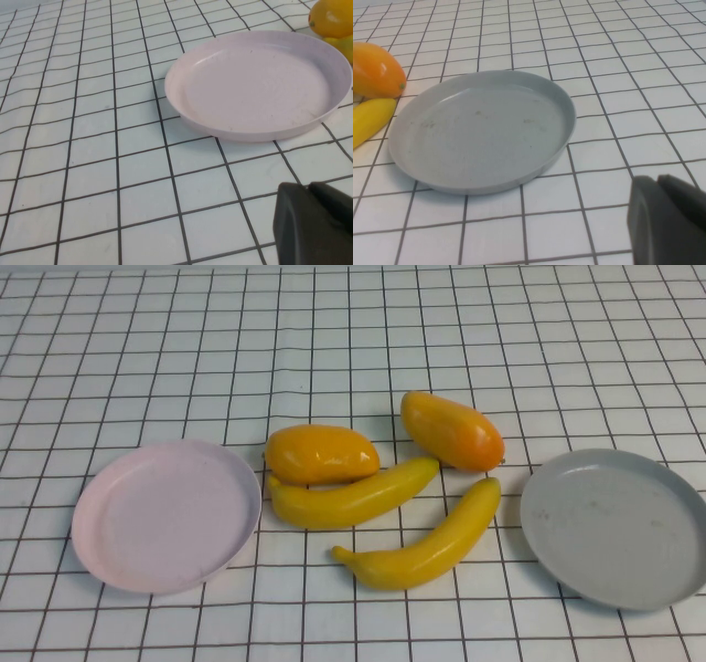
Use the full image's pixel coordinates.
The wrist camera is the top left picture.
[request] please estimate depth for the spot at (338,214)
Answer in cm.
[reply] Approximately 8.6 cm.
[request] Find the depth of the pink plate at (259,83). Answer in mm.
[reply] I'd estimate 371 mm.
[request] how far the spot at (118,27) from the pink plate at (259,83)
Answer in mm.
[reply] I get 306 mm.
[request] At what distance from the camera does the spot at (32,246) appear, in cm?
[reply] The camera is 27.5 cm from the spot at (32,246).
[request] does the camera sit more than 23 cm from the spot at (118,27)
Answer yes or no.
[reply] yes
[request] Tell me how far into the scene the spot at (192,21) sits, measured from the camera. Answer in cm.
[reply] About 52.9 cm.
